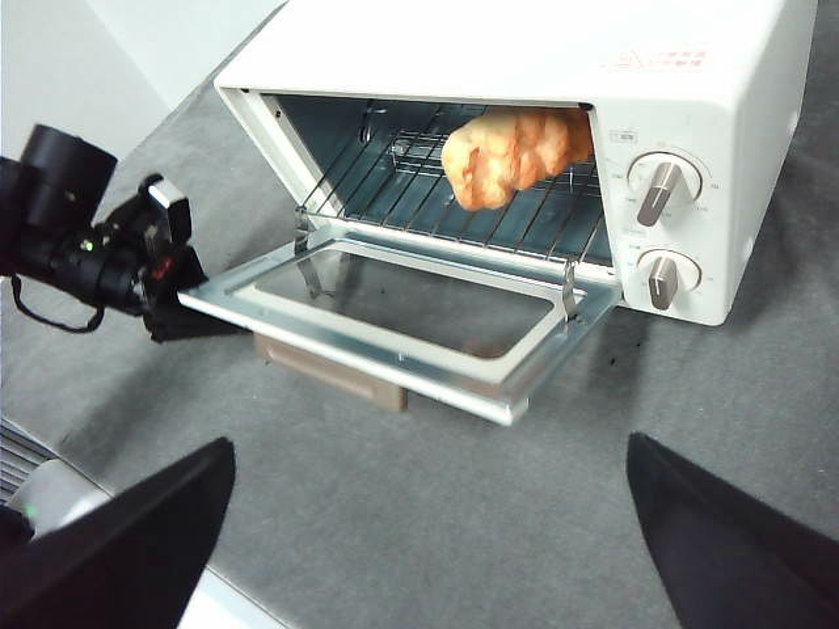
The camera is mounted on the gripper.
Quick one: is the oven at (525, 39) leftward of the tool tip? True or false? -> false
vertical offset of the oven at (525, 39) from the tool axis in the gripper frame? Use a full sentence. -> In the gripper's frame, the oven at (525, 39) sits relative to its pointing line, up or down, at 94 mm up.
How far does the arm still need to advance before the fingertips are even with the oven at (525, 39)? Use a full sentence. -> In the gripper's forward direction, the gap from the tips to the oven at (525, 39) measures 258 mm.
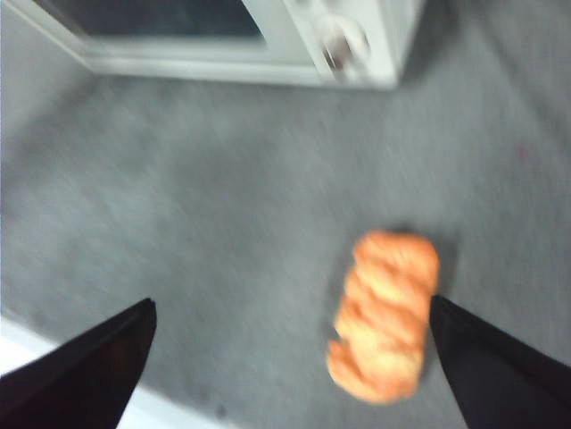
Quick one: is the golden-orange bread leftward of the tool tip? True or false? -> false
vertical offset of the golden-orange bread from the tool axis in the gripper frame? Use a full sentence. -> In the gripper's frame, the golden-orange bread sits relative to its pointing line, up or down, at 81 mm down.
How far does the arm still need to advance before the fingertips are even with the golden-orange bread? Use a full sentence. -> In the gripper's forward direction, the gap from the tips to the golden-orange bread measures 110 mm.
